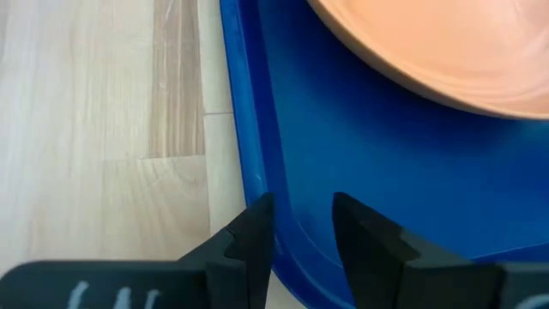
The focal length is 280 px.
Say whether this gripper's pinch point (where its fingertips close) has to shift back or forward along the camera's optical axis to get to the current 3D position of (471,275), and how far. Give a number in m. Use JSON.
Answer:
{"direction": "back", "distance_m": 0.069}

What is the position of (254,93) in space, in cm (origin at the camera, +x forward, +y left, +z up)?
(13.2, 1.0, 3.0)

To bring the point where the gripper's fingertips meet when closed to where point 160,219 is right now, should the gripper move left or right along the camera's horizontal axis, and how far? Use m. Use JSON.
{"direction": "left", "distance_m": 0.059}

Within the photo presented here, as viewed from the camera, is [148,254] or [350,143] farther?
[350,143]

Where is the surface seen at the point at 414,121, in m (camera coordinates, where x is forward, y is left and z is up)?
(0.150, -0.075, 0.019)

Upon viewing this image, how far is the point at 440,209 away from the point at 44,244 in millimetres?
178

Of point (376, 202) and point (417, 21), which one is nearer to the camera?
point (376, 202)

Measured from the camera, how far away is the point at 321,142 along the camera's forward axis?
0.14 m

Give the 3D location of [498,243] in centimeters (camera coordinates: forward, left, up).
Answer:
(13.9, -11.3, -4.4)

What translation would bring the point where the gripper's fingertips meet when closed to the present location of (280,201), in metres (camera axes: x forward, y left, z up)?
(0.016, 0.008, -0.001)

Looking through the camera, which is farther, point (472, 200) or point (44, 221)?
point (472, 200)

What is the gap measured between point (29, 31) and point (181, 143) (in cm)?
9.1

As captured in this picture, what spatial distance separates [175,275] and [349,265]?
6.7 cm

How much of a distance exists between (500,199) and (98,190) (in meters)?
0.20

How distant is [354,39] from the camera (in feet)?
0.40

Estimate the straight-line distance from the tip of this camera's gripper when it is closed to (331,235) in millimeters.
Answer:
30

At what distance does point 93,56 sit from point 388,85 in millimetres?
150

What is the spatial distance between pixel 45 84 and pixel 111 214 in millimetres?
68

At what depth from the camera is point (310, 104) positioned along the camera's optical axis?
0.14 meters

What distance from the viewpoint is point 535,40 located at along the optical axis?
169mm

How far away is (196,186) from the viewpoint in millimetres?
124

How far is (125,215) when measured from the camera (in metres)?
0.12

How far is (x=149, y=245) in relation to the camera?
0.378 ft

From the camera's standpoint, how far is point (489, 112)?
121mm

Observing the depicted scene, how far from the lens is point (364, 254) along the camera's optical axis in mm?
76
